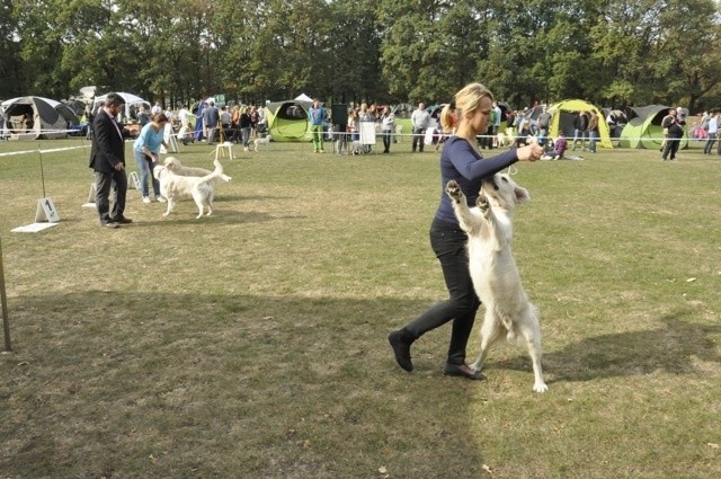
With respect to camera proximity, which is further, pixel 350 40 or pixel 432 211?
pixel 350 40

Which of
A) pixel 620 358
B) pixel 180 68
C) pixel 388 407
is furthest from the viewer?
pixel 180 68

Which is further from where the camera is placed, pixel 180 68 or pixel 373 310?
pixel 180 68

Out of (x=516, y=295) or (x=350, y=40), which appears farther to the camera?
(x=350, y=40)

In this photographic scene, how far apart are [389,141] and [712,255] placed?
48.9 feet

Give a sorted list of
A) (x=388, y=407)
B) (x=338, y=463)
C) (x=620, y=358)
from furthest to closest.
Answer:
(x=620, y=358)
(x=388, y=407)
(x=338, y=463)

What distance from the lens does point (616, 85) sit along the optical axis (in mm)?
48344

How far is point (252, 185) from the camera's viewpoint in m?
12.8

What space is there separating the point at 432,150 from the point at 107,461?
20241 mm

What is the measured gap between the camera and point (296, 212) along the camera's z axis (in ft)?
31.9

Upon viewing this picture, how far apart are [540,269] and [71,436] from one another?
483cm

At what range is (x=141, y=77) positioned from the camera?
5147 centimetres

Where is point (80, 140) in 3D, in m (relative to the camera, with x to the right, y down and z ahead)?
(-13.95, -4.94, 28.20)

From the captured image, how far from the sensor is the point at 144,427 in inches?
128

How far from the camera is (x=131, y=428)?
324 centimetres

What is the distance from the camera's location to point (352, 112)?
23.3 m

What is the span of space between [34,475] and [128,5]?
56597mm

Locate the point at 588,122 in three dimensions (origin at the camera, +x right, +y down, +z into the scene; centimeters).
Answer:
(897, -461, 2227)

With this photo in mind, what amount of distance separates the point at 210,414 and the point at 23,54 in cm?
5715

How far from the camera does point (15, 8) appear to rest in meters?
50.9

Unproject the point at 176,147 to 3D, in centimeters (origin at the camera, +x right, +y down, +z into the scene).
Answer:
(-667, -335, 2050)

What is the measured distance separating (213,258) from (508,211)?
4.39m

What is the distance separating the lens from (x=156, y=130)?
9883 millimetres
